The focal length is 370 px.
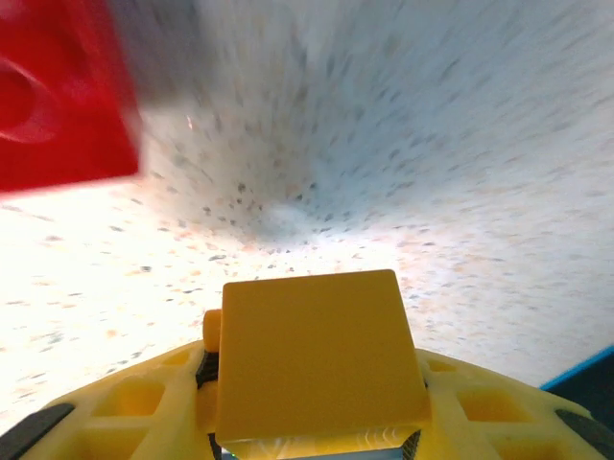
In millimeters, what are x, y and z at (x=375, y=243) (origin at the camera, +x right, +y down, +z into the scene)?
(25, 5, 136)

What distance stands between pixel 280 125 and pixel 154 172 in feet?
0.109

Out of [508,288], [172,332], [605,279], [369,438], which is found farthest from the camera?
[605,279]

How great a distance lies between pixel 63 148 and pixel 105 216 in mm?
40

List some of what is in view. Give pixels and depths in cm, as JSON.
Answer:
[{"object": "red lego", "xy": [58, 96], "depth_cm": 5.6}, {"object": "orange-yellow lego", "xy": [317, 359], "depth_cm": 7.2}, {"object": "tabletop", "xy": [403, 144], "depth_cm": 10.8}]

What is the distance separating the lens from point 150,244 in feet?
0.352

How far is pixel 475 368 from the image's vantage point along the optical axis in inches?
2.99

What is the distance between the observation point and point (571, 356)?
1.024 feet

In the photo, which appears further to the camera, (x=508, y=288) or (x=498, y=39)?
(x=508, y=288)

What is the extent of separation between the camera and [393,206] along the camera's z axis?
0.411 feet

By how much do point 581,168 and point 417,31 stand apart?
97 mm

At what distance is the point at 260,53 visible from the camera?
80 mm

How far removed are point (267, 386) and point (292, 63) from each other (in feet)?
0.224

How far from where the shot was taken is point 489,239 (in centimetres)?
15.5

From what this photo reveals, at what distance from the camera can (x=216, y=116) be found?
0.286ft

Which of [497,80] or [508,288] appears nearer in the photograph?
[497,80]

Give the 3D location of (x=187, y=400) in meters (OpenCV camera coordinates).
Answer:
(-0.021, 0.030, 0.065)

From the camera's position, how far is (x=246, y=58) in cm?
8.0
